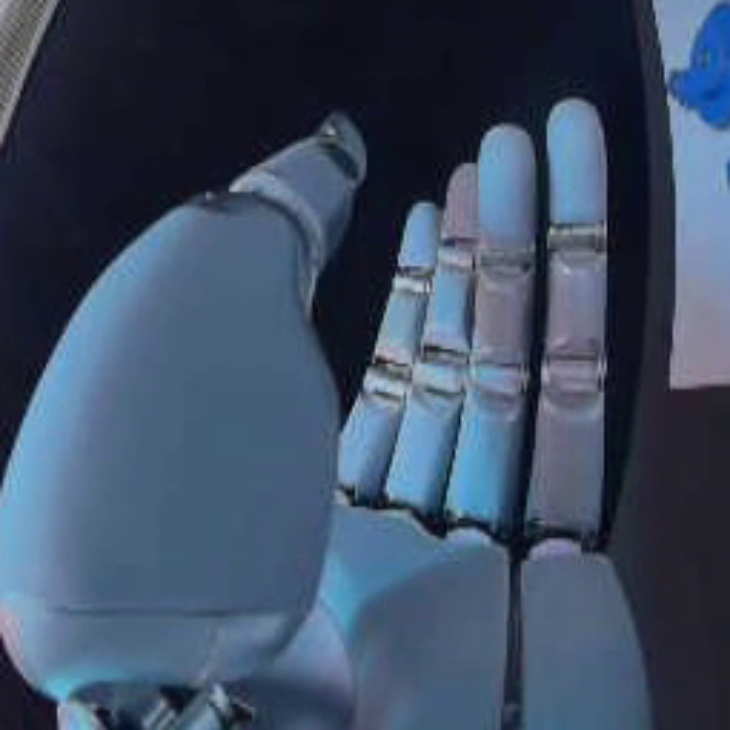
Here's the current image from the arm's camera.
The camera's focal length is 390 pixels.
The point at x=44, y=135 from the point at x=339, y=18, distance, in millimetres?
Estimated: 921 millimetres.
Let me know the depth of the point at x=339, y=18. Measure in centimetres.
The camera is 67.2 centimetres from the point at x=339, y=18.
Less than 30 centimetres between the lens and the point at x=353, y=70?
no
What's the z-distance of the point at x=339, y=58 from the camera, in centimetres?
Close to 66.7 centimetres.
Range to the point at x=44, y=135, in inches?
About 31.3 inches.
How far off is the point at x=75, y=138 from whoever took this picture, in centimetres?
Close to 77.0 centimetres.
